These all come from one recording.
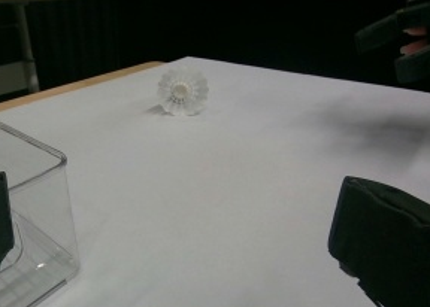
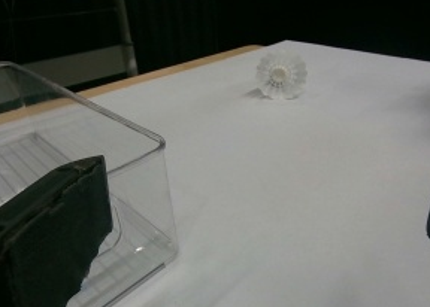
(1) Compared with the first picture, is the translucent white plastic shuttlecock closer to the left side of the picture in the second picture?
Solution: no
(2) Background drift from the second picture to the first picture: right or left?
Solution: left
